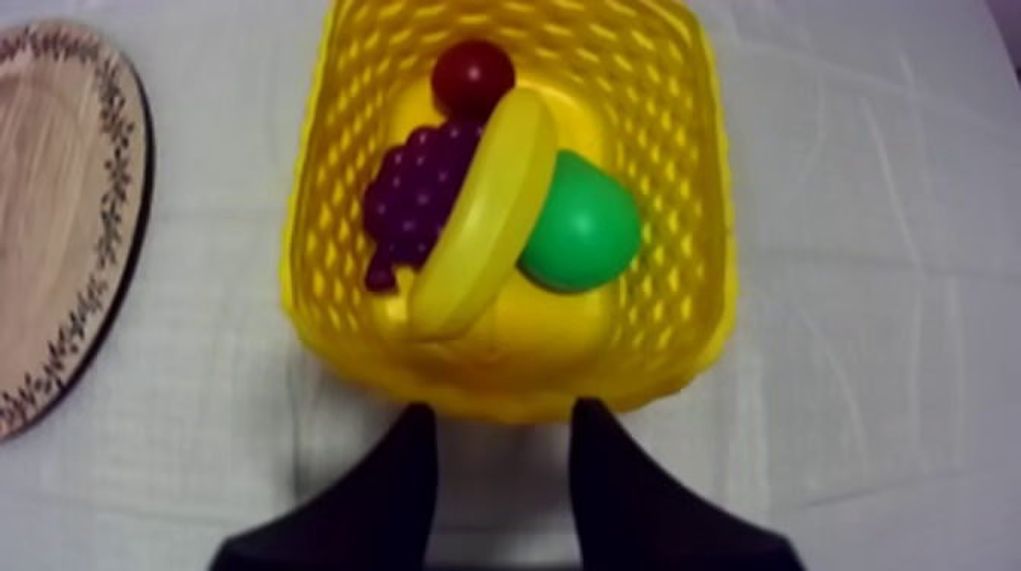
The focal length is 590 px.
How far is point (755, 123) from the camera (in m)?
0.379
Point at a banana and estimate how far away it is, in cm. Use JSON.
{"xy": [483, 205], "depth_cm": 25.4}
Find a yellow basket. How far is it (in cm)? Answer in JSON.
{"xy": [693, 182], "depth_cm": 27.3}
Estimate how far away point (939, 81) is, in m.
0.437
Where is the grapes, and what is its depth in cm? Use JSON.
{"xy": [406, 190], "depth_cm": 27.6}
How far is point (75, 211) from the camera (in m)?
0.281
